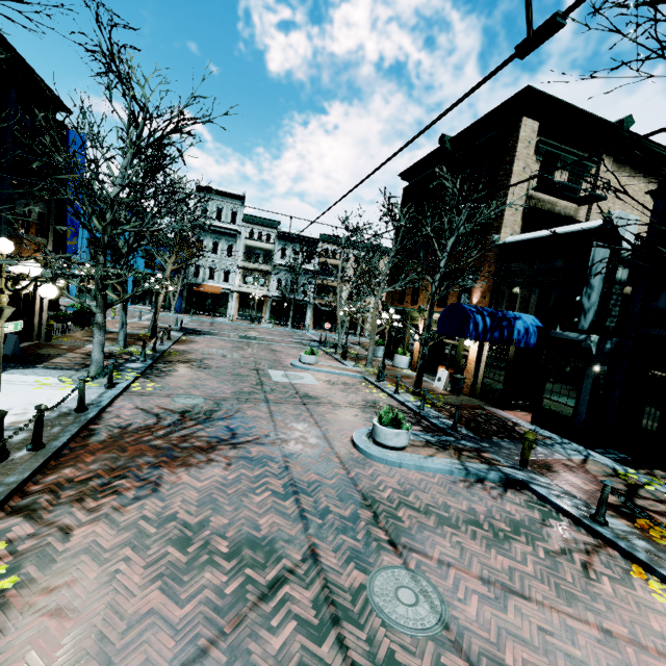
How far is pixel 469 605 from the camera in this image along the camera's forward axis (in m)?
4.36

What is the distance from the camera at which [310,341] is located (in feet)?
98.1

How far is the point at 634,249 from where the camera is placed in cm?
632

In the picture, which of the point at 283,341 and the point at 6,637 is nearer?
the point at 6,637

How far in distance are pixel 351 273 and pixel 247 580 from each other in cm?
4032

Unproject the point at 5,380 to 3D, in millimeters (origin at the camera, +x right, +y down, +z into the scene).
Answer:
(-9137, 1322, 9297)

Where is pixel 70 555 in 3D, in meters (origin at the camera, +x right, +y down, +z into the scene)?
(-3.31, 2.80, 4.19)

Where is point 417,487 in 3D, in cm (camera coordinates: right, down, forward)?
(182, 332, 716)

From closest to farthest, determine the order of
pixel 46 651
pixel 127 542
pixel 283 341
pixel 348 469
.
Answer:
pixel 46 651, pixel 127 542, pixel 348 469, pixel 283 341

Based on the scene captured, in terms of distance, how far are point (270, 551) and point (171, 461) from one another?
310 centimetres

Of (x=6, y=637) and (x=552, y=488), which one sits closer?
(x=6, y=637)

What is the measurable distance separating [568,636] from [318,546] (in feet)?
10.8

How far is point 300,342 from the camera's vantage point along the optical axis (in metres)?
28.0

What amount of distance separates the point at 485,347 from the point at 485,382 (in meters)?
1.69

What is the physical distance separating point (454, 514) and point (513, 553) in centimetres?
110

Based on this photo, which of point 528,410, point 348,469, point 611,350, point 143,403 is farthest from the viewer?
point 528,410

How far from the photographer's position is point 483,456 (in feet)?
30.0

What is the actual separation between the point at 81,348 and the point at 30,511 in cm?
1173

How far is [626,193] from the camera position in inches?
214

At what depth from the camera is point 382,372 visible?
16.8 meters

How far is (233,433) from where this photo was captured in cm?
845

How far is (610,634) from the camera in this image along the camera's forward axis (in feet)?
13.9

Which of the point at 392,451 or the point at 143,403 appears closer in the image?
the point at 392,451
